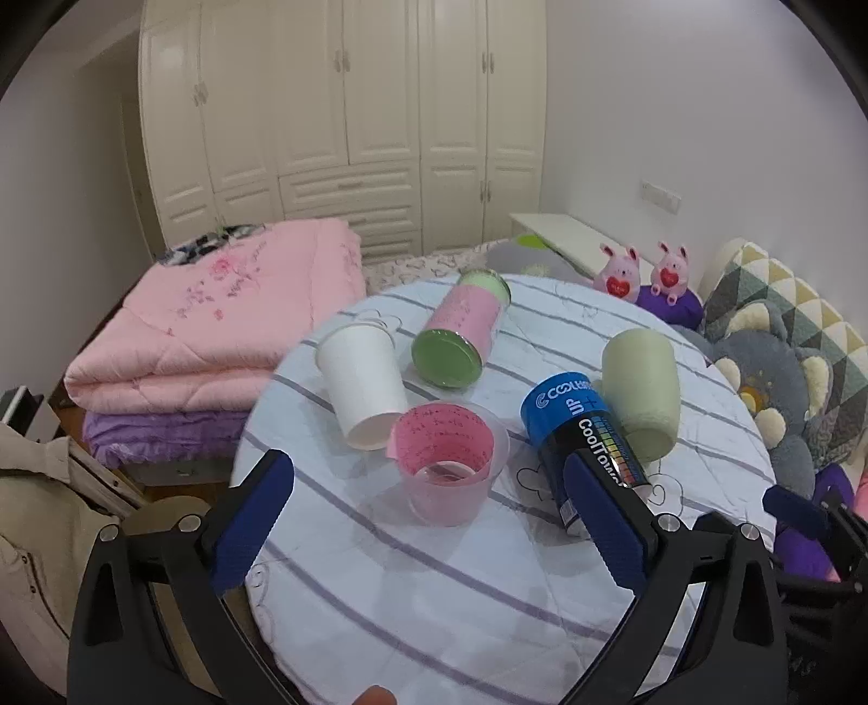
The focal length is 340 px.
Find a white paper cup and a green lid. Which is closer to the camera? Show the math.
White paper cup: pixel (357, 363), depth: about 25.0 cm
Green lid: pixel (444, 358), depth: about 29.0 cm
Compare the depths: 25.0 < 29.0
Closer to the camera: white paper cup
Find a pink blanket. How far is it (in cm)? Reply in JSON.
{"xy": [197, 339], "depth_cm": 64.2}
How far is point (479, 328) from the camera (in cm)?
29.2
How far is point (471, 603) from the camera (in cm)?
16.2
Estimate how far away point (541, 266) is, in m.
1.145
